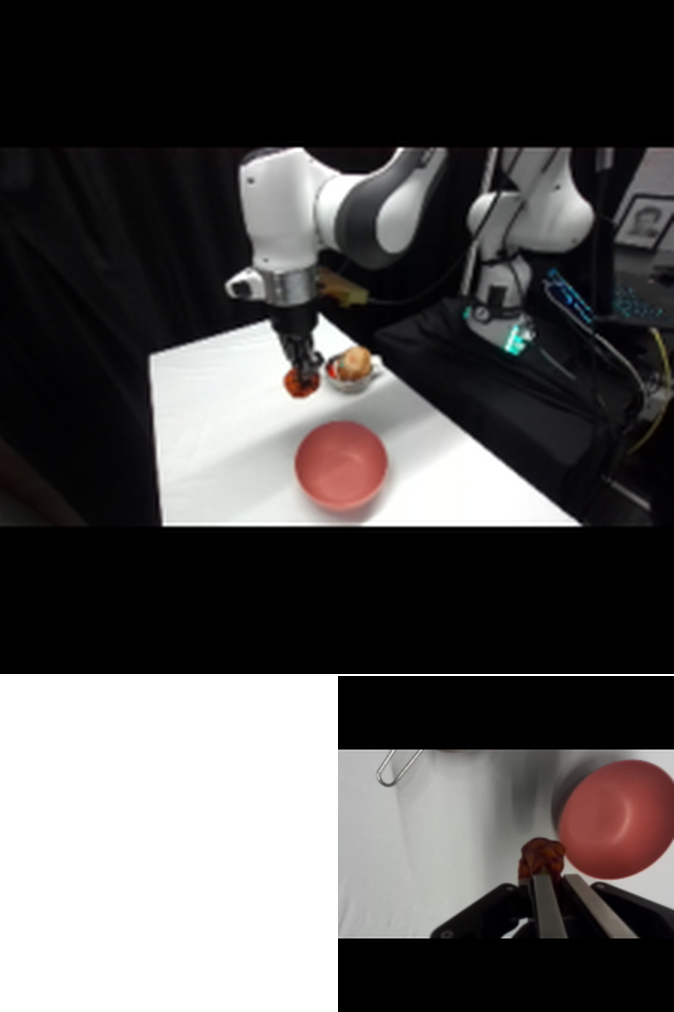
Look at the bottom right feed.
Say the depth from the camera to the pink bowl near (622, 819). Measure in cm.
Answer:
31.8 cm
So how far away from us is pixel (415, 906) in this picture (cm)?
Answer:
37.4 cm
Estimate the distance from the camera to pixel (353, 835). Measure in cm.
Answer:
32.8 cm
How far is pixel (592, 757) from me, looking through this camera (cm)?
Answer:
29.3 cm
